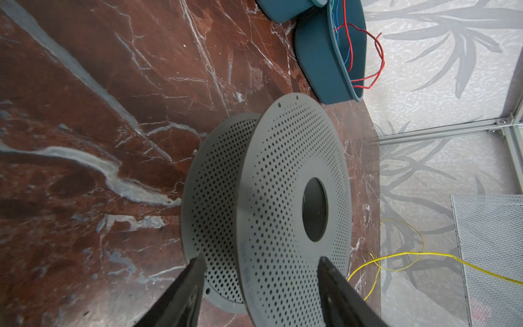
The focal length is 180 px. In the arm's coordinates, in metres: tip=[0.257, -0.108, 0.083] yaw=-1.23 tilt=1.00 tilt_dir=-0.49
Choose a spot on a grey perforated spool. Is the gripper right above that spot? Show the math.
Grey perforated spool: pixel (209, 188)
Going straight down, the gripper lands at: (246, 264)
Gap right in the image ≈ 0.018 m (measured in the arm's xy plane; from this camera angle, the point appears left of the landing spot)
Gap up in the image ≈ 0.039 m
Image right, in the arm's axes = (cos(yaw), sin(yaw)) = (cos(-1.23), sin(-1.23)) = (0.334, -0.942)
Image up, in the arm's axes = (-sin(yaw), cos(yaw)) = (0.942, 0.334)
Move = gap right * image right + gap up * image up = 0.018 * (0.334, -0.942) + 0.039 * (0.942, 0.334) = (0.043, -0.004) m
New position = tip + move = (0.257, -0.108) + (0.043, -0.004) = (0.300, -0.112) m
Length of the move = sqrt(0.043^2 + (-0.004)^2) = 0.043 m
Lined up (within 0.02 m)? 0.043 >= 0.02, so no
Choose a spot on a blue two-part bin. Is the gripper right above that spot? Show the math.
Blue two-part bin: pixel (316, 45)
Going straight down, the gripper lands at: (246, 264)
Gap right in the image ≈ 0.158 m
Gap up in the image ≈ 0.227 m
Image right, in the arm's axes = (cos(yaw), sin(yaw)) = (cos(-1.23), sin(-1.23)) = (0.334, -0.942)
Image up, in the arm's axes = (-sin(yaw), cos(yaw)) = (0.942, 0.334)
Move = gap right * image right + gap up * image up = 0.158 * (0.334, -0.942) + 0.227 * (0.942, 0.334) = (0.267, -0.073) m
New position = tip + move = (0.257, -0.108) + (0.267, -0.073) = (0.524, -0.181) m
Length of the move = sqrt(0.267^2 + (-0.073)^2) = 0.277 m
Lined up (within 0.02 m)? 0.277 >= 0.02, so no
